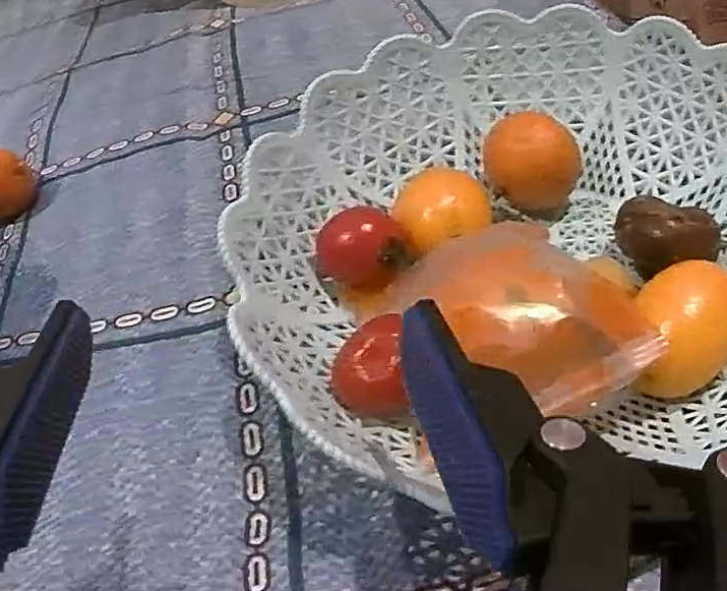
Q: Compute the norm of the vector from the surface at column 256, row 570 to the surface at column 124, row 310.
(1) 2.5 inches
(2) 5.1 inches
A: 2
Q: Compute the depth of the surface at column 308, row 513 in camera coordinates.
(1) 2.0 inches
(2) 7.3 inches
(3) 3.8 inches
A: 2
Q: how far away is the surface at column 252, row 428 from the surface at column 308, row 513
(1) 1.5 inches
(2) 1.0 inches
A: 1
Q: Which one is closer up, the surface at column 252, row 428 or the surface at column 256, row 570?
(1) the surface at column 252, row 428
(2) the surface at column 256, row 570
A: 2
Q: Please report the distance between the lens and the surface at column 327, row 586.
(1) 27.8 inches
(2) 6.5 inches
(3) 13.5 inches
(4) 3.2 inches
A: 2
Q: For the log: distance between the surface at column 327, row 586 and the surface at column 459, row 213?
(1) 2.3 inches
(2) 5.0 inches
A: 2
Q: Say the depth of the surface at column 459, row 213.
(1) 16.5 inches
(2) 8.3 inches
(3) 2.1 inches
(4) 4.2 inches
A: 2
Q: Find the depth of the surface at column 124, row 310.
(1) 17.8 inches
(2) 5.4 inches
(3) 9.8 inches
A: 3
